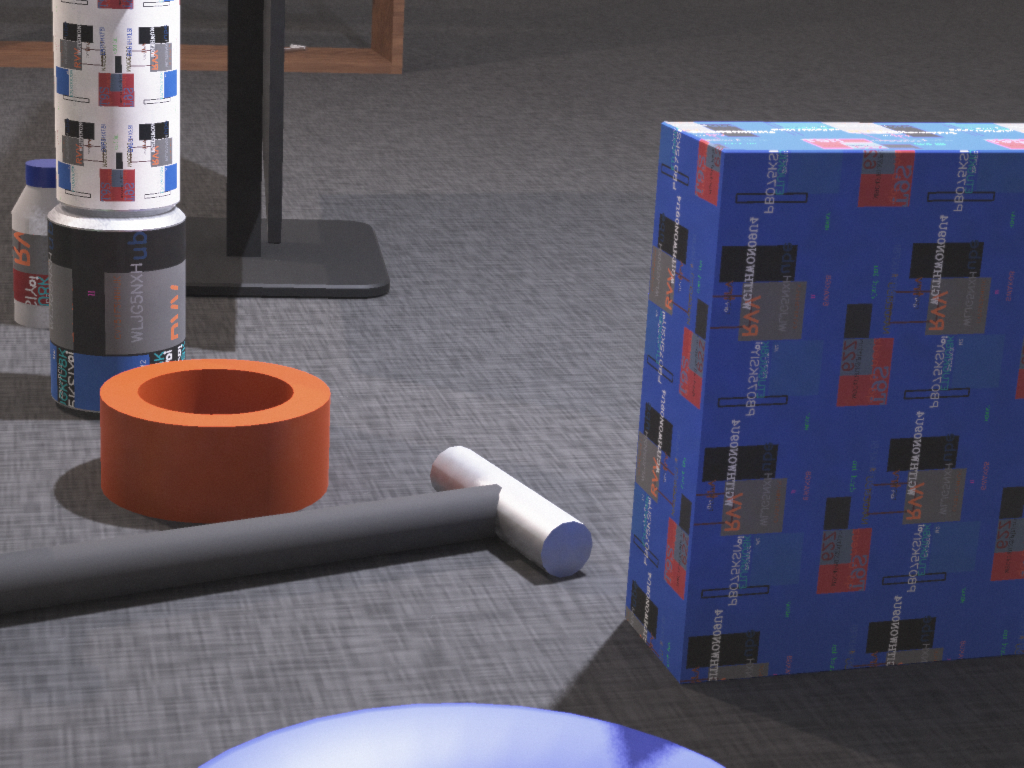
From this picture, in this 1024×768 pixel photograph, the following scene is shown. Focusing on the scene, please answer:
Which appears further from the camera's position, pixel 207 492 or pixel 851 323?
pixel 207 492

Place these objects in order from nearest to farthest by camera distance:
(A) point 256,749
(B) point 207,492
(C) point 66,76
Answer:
(A) point 256,749 < (B) point 207,492 < (C) point 66,76

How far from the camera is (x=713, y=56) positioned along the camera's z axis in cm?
281.4

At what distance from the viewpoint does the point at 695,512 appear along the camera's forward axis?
710mm

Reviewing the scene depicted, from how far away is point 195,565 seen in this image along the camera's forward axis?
30.96 inches

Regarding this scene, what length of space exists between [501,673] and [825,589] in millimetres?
133

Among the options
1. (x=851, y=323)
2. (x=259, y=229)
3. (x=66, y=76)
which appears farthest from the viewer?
(x=259, y=229)

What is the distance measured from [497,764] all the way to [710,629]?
128 millimetres

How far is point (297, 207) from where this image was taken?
5.181 ft

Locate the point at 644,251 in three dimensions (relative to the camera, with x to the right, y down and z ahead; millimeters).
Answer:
(106, -106, 1483)

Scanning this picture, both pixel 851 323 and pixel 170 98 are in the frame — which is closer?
pixel 851 323

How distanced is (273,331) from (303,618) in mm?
450

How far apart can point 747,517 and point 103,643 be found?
0.261m

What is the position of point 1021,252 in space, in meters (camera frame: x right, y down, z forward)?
(0.198, -0.051, 0.717)

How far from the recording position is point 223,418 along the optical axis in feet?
2.852

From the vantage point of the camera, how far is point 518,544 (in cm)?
84.0

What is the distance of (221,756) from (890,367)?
0.294 metres

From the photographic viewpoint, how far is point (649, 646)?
2.499ft

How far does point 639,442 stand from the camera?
0.764 meters

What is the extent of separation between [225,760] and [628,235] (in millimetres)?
981

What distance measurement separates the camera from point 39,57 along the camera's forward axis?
7.606 feet

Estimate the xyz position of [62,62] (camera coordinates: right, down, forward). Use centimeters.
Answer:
(-23.6, -16.9, 97.2)
